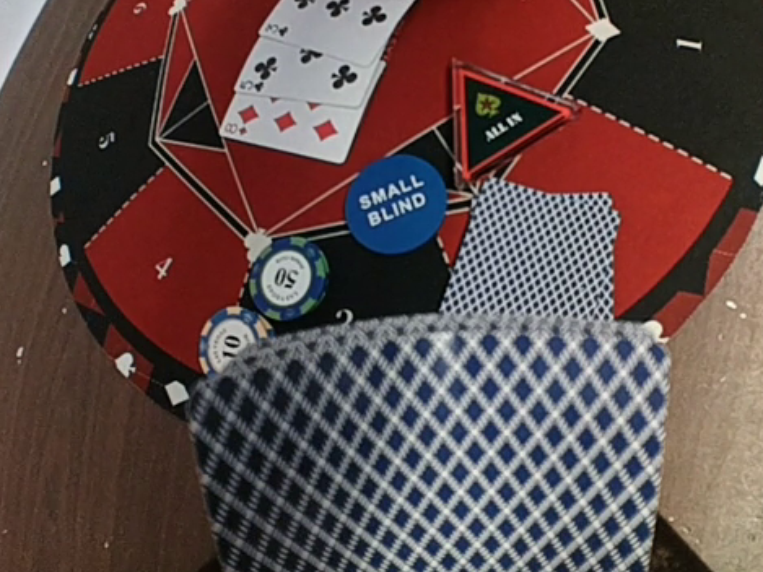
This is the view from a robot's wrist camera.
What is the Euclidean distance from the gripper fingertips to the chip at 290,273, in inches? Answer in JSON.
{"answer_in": 6.8}
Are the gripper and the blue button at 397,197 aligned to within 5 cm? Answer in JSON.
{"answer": true}
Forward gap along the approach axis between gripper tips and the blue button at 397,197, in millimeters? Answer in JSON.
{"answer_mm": 170}
